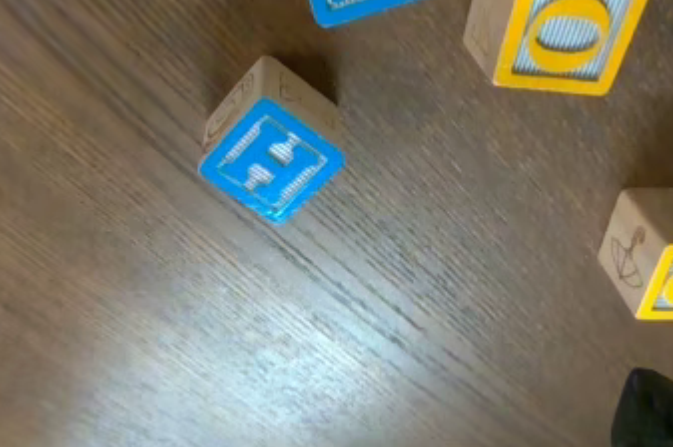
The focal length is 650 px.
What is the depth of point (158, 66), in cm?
19.4
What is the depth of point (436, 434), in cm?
28.5
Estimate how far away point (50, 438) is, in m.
0.297
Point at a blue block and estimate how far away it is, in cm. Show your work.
Position in the image: (274, 160)
Endpoints: (229, 131), (312, 194)
Size in pixels = √((312 - 229)² + (194 - 131)²) = 104 px
Physical size ≈ 2.9 cm
Depth = focal length × physical size / size in pixels = 650 × 2.9 / 104 = 18.1 cm
